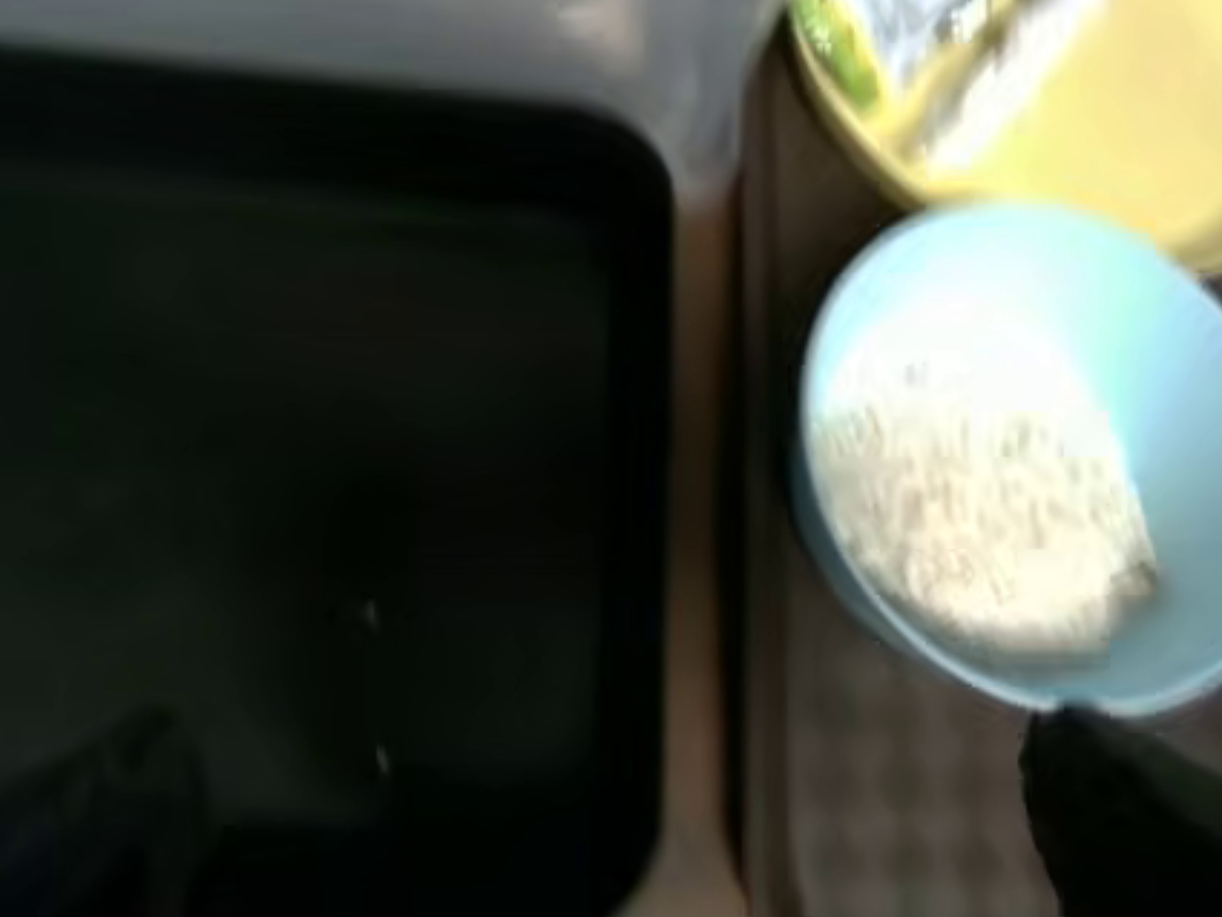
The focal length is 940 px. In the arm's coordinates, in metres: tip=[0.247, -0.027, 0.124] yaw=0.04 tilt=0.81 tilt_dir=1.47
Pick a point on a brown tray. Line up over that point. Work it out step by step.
Brown tray: at (887, 849)
Where the gripper would land: (524, 755)
Error right in the image ≈ 0.087 m
Error up in the image ≈ -0.021 m
Image right, in the arm's axes = (cos(yaw), sin(yaw)) = (cos(0.04), sin(0.04)) = (0.999, 0.040)
Image up, in the arm's axes = (-sin(yaw), cos(yaw)) = (-0.040, 0.999)
Move = error right · image right + error up · image up = 0.087 · (0.999, 0.040) + (-0.021) · (-0.040, 0.999) = (0.088, -0.017) m
Goal = tip + move = (0.247, -0.027) + (0.088, -0.017) = (0.335, -0.044) m
Length of the move = √(0.088² + (-0.017)²) = 0.090 m
Lined up before the move (within 0.02 m)? 0.090 ≥ 0.02, so no
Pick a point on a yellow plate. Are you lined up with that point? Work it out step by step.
Yellow plate: at (1183, 133)
Where the gripper would land: (524, 755)
Error right in the image ≈ 0.202 m
Error up in the image ≈ 0.189 m
Image right, in the arm's axes = (cos(yaw), sin(yaw)) = (cos(0.04), sin(0.04)) = (0.999, 0.040)
Image up, in the arm's axes = (-sin(yaw), cos(yaw)) = (-0.040, 0.999)
Move = error right · image right + error up · image up = 0.202 · (0.999, 0.040) + 0.189 · (-0.040, 0.999) = (0.194, 0.197) m
Goal = tip + move = (0.247, -0.027) + (0.194, 0.197) = (0.441, 0.170) m
Length of the move = √(0.194² + 0.197²) = 0.276 m
Lined up (within 0.02 m)? 0.276 ≥ 0.02, so no
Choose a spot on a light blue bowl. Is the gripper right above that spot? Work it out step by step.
Light blue bowl: at (1042, 265)
Where the gripper would land: (524, 755)
Error right in the image ≈ 0.126 m
Error up in the image ≈ 0.120 m
Image right, in the arm's axes = (cos(yaw), sin(yaw)) = (cos(0.04), sin(0.04)) = (0.999, 0.040)
Image up, in the arm's axes = (-sin(yaw), cos(yaw)) = (-0.040, 0.999)
Move = error right · image right + error up · image up = 0.126 · (0.999, 0.040) + 0.120 · (-0.040, 0.999) = (0.121, 0.125) m
Goal = tip + move = (0.247, -0.027) + (0.121, 0.125) = (0.368, 0.098) m
Length of the move = √(0.121² + 0.125²) = 0.174 m
Lined up (within 0.02 m)? 0.174 ≥ 0.02, so no
